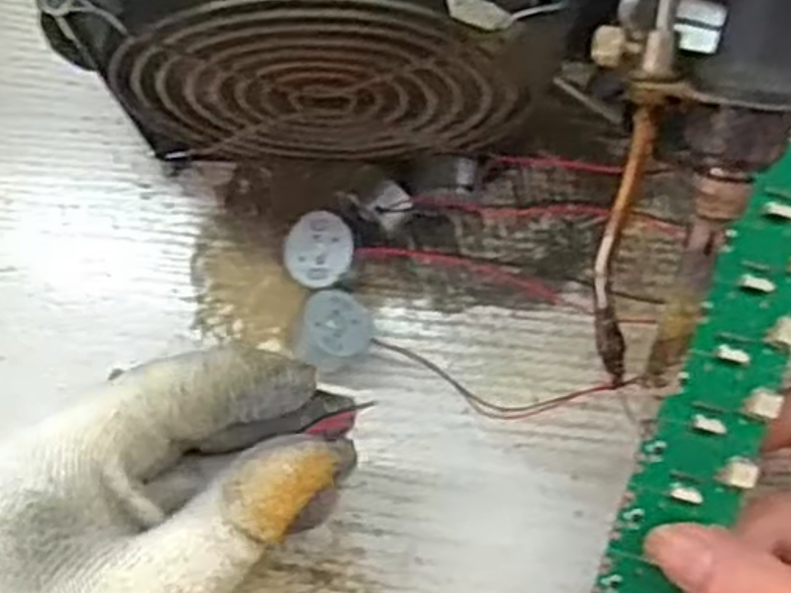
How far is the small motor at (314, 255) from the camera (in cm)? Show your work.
Endpoints: (318, 210), (318, 290)
Actual size ~ 2.6 cm
Size in the image = 290 - 210 = 80 px
Focal length ~ 960 px
Distance = focal length * actual size / size in the image = 960 * 2.6 / 80 = 31.2 cm
